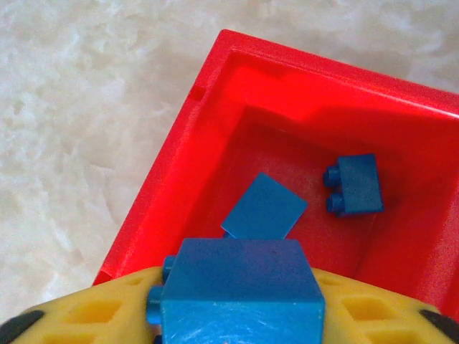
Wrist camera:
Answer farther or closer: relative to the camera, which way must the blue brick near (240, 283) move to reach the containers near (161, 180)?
farther
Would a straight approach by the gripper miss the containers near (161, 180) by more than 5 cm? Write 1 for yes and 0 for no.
0
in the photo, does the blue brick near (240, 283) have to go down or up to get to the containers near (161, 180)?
up
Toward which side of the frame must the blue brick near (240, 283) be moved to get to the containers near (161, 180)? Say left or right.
left
